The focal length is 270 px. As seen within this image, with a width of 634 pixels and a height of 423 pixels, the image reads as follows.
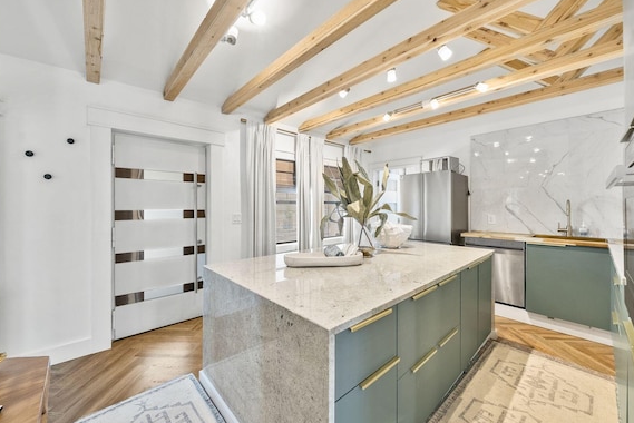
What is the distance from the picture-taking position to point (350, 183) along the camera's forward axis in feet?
6.41

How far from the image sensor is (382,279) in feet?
4.68

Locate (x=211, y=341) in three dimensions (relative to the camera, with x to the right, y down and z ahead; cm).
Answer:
(-71, 86, 172)

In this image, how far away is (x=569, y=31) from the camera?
198 cm

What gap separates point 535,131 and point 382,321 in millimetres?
3776

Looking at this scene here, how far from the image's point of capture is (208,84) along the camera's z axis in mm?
2892

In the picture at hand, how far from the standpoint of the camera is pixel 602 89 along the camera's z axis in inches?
124

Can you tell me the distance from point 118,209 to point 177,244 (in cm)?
69

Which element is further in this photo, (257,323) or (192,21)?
(192,21)

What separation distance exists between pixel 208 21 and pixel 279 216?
2.70m

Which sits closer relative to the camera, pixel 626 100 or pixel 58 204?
pixel 626 100

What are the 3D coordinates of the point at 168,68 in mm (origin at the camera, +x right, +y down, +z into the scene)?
(-1456, -1395, 2567)

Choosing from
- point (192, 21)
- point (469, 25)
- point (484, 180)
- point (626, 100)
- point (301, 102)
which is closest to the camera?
point (626, 100)

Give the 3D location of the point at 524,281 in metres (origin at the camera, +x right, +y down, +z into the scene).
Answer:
(2.28, 0.78, 3.08)

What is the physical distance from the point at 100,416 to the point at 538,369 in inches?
123

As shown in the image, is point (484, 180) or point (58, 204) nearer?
point (58, 204)

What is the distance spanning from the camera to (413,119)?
4.41 metres

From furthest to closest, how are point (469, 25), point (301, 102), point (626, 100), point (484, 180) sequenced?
point (484, 180), point (301, 102), point (469, 25), point (626, 100)

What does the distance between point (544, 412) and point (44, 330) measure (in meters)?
3.69

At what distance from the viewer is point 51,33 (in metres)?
2.00

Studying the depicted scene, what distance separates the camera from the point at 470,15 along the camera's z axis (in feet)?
6.04

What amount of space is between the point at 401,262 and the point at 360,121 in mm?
3036

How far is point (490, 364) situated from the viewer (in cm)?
220
